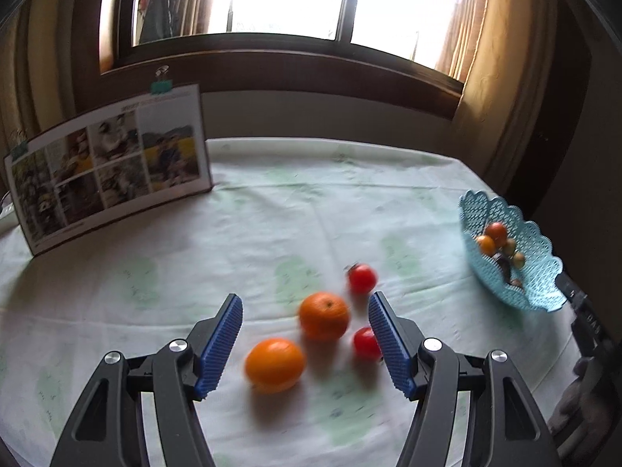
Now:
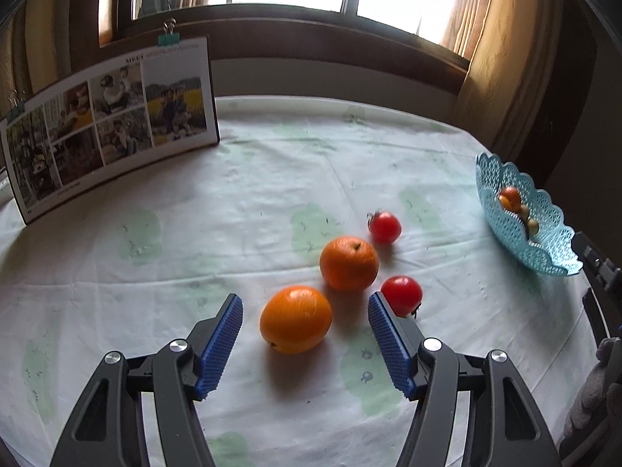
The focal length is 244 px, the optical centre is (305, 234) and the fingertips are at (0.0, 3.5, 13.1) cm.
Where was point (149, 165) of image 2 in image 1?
[147, 210]
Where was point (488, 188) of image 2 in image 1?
[468, 233]
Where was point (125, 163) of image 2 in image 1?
[125, 207]
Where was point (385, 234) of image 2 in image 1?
[361, 286]
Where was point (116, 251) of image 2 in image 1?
[120, 295]
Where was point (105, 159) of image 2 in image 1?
[106, 203]
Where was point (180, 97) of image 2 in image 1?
[174, 145]
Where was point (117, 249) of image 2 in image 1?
[121, 293]
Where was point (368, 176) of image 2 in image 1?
[352, 223]
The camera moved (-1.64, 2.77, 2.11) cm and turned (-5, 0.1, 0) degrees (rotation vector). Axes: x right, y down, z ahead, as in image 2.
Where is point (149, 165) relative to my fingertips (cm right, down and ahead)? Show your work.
Same point in image 1: (147, 210)
Lens distortion: too large to triangulate
Depth ≈ 23.6 cm
Right of the camera ≈ -18.4 cm
Down from the camera ≈ -8.2 cm
From the fingertips = (right, down, depth) - fingertips = (-18.4, -8.2, 23.6) - (0.0, 3.5, 13.1) = (-18.4, -11.7, 10.5) cm
Between the fingers? no
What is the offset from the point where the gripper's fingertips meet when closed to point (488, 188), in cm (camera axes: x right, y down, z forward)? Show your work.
Same point in image 1: (468, 233)
Lens distortion: too large to triangulate
Depth ≈ 20.1 cm
Right of the camera ≈ 19.4 cm
Down from the camera ≈ -4.9 cm
From the fingertips = (right, down, depth) - fingertips = (19.4, -4.9, 20.1) - (0.0, 3.5, 13.1) = (19.4, -8.4, 7.0) cm
Between the fingers? no
